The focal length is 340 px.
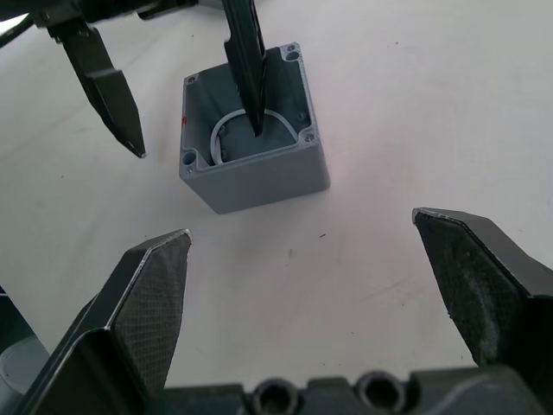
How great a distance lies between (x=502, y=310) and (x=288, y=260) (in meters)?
0.116

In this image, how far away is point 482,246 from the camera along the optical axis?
70 mm

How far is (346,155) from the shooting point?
0.197 metres

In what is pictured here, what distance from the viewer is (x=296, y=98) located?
0.200 m

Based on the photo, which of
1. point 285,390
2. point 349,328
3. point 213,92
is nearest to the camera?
point 285,390

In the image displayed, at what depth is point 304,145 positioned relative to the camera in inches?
6.12

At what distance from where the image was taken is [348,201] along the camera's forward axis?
18.3 centimetres

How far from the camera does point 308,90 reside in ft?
0.547

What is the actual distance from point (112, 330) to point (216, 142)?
0.522 ft

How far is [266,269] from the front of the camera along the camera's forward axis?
17.4 centimetres

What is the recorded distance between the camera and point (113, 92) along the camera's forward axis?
182 mm

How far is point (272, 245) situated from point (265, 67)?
0.101 metres

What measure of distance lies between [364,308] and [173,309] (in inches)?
3.81

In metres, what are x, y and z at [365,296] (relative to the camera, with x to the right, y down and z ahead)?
(0.042, 0.042, 0.156)

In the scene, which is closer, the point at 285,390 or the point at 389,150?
the point at 285,390

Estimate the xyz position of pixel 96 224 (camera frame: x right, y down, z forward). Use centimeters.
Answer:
(-11.4, 1.2, 21.3)

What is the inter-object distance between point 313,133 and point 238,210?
0.066 meters

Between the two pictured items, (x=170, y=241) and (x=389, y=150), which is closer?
(x=170, y=241)

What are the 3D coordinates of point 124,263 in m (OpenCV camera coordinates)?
(-0.034, 0.013, 0.075)

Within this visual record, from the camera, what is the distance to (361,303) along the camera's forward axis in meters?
0.155

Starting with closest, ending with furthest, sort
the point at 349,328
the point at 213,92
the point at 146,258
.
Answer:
the point at 146,258, the point at 349,328, the point at 213,92

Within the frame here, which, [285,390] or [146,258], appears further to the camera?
[146,258]

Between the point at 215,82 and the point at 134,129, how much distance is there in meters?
0.056
